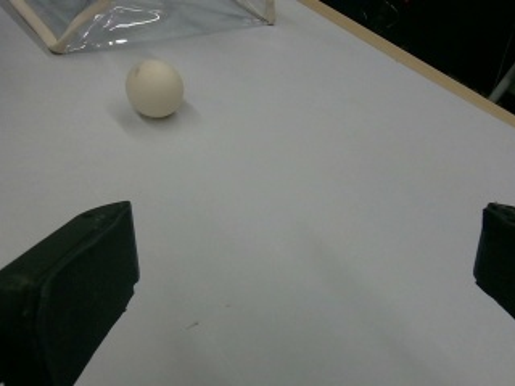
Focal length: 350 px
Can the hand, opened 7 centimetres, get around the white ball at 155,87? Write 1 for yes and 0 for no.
1
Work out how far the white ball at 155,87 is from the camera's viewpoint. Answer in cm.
Approx. 23.3 centimetres.
